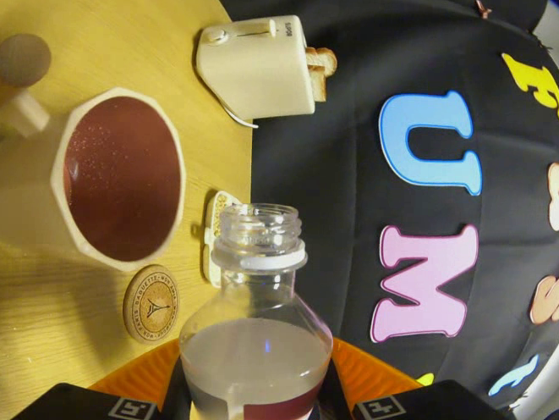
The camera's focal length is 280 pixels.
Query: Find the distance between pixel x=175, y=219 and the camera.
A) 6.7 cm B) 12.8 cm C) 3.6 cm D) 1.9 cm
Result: B
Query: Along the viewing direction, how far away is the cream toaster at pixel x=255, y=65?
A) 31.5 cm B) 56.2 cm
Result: A
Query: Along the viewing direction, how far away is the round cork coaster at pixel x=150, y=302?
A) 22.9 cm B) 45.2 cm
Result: A
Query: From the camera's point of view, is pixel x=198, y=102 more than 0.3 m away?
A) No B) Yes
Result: B
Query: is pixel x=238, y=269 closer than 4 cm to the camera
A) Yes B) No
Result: B
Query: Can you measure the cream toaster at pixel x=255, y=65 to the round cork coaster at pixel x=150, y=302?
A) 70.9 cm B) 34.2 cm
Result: B
